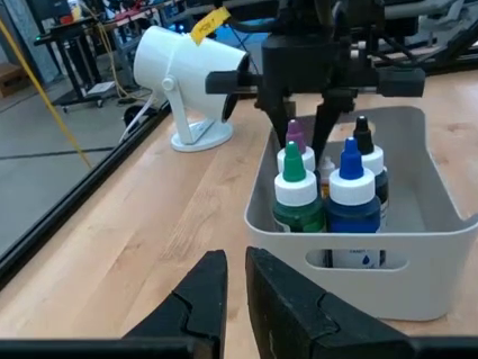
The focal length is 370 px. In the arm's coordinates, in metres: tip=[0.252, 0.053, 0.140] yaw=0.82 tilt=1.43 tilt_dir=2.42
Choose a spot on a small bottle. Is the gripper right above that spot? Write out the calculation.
Small bottle: pixel (351, 203)
Going straight down, the gripper lands: below the picture
Offset right in the picture: about 0.075 m
Offset up in the picture: about 0.116 m
Picture right, in the arm's axes = (cos(yaw), sin(yaw)) = (cos(0.82), sin(0.82)) = (0.682, 0.731)
Picture up, in the arm's axes = (-sin(yaw), cos(yaw)) = (-0.731, 0.682)
Move = offset right * picture right + offset up * picture up = 0.075 * (0.682, 0.731) + 0.116 * (-0.731, 0.682) = (-0.034, 0.134) m
New position = tip + move = (0.252, 0.053) + (-0.034, 0.134) = (0.218, 0.187) m
Length of the move = sqrt((-0.034)^2 + 0.134^2) = 0.138 m
Lined up (within 0.02 m)? 0.138 >= 0.02, so no
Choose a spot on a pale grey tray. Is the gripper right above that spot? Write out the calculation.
Pale grey tray: pixel (404, 290)
Going straight down, the gripper lands: below the picture
Offset right in the picture: about 0.098 m
Offset up in the picture: about 0.087 m
Picture right, in the arm's axes = (cos(yaw), sin(yaw)) = (cos(0.82), sin(0.82)) = (0.682, 0.731)
Picture up, in the arm's axes = (-sin(yaw), cos(yaw)) = (-0.731, 0.682)
Move = offset right * picture right + offset up * picture up = 0.098 * (0.682, 0.731) + 0.087 * (-0.731, 0.682) = (0.003, 0.131) m
New position = tip + move = (0.252, 0.053) + (0.003, 0.131) = (0.255, 0.184) m
Length of the move = sqrt(0.003^2 + 0.131^2) = 0.131 m
Lined up (within 0.02 m)? 0.131 >= 0.02, so no
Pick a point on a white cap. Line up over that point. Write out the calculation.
White cap: pixel (297, 194)
Going straight down, the gripper lands: below the picture
Offset right in the picture: about 0.044 m
Offset up in the picture: about 0.124 m
Picture right, in the arm's axes = (cos(yaw), sin(yaw)) = (cos(0.82), sin(0.82)) = (0.682, 0.731)
Picture up, in the arm's axes = (-sin(yaw), cos(yaw)) = (-0.731, 0.682)
Move = offset right * picture right + offset up * picture up = 0.044 * (0.682, 0.731) + 0.124 * (-0.731, 0.682) = (-0.061, 0.117) m
New position = tip + move = (0.252, 0.053) + (-0.061, 0.117) = (0.191, 0.170) m
Length of the move = sqrt((-0.061)^2 + 0.117^2) = 0.132 m
Lined up already (within 0.02 m)? 0.132 >= 0.02, so no
